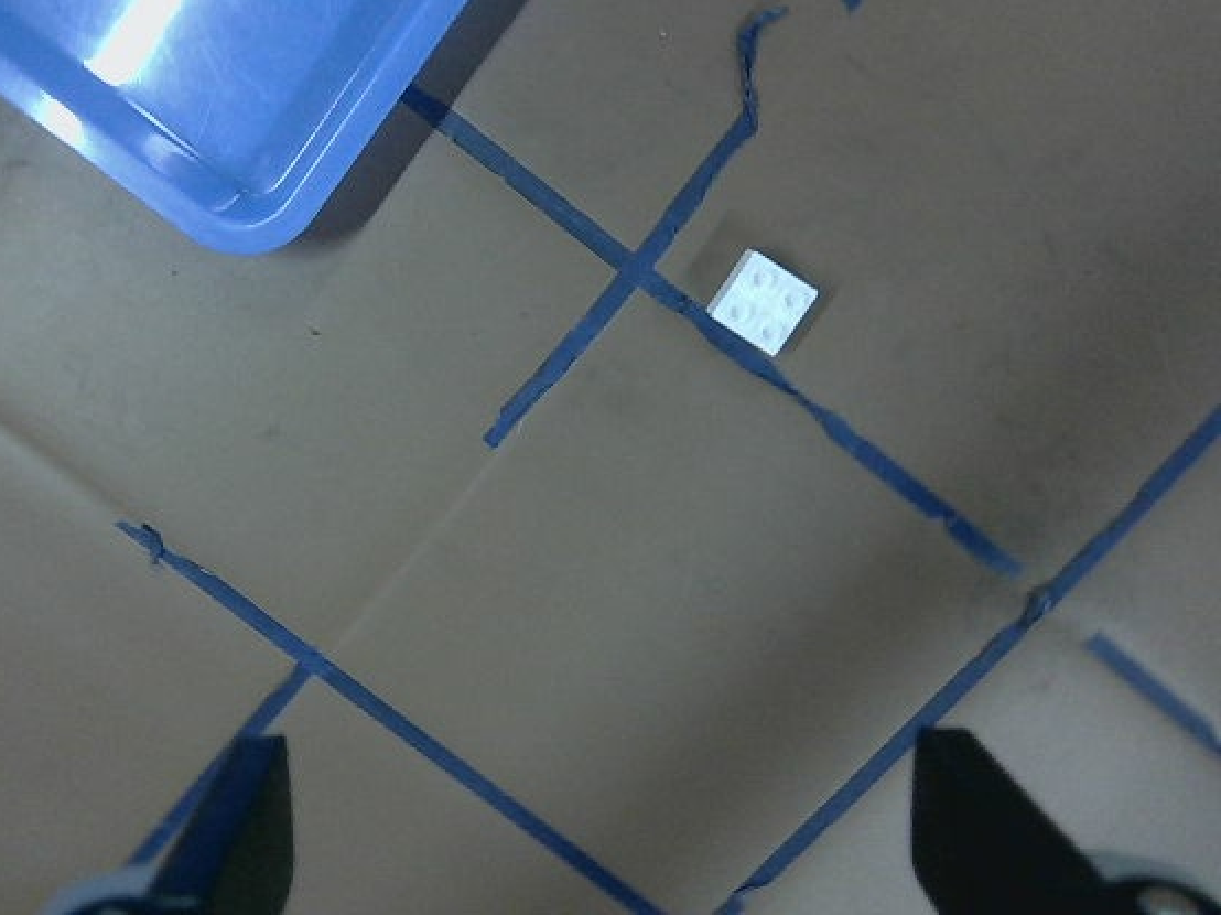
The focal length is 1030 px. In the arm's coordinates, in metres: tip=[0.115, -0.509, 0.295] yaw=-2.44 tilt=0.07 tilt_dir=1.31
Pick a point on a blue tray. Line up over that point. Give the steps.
Blue tray: pixel (214, 23)
Going straight down, the gripper lands at: (586, 412)
Error right in the image ≈ -0.154 m
Error up in the image ≈ 0.172 m
Image right, in the arm's axes = (cos(yaw), sin(yaw)) = (cos(-2.44), sin(-2.44)) = (-0.764, -0.645)
Image up, in the arm's axes = (-sin(yaw), cos(yaw)) = (0.645, -0.764)
Move = error right × image right + error up × image up = -0.154 × (-0.764, -0.645) + 0.172 × (0.645, -0.764) = (0.229, -0.032) m
Goal = tip + move = (0.115, -0.509) + (0.229, -0.032) = (0.344, -0.541) m
Length of the move = √(0.229² + (-0.032)²) = 0.231 m
Lined up to begin with (within 0.02 m)? 0.231 ≥ 0.02, so no
